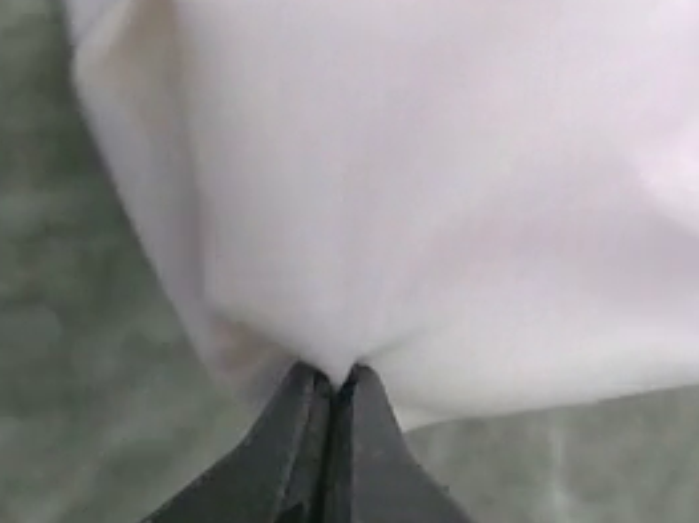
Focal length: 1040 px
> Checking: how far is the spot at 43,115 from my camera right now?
about 8.5 inches
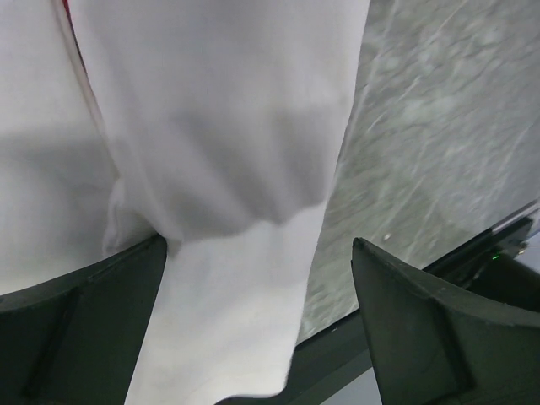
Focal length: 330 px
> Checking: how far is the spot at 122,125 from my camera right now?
about 4.6 inches
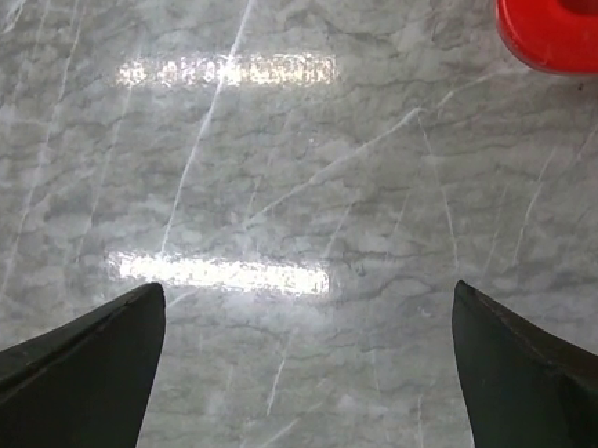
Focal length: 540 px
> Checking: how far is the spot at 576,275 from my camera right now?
about 8.4 inches
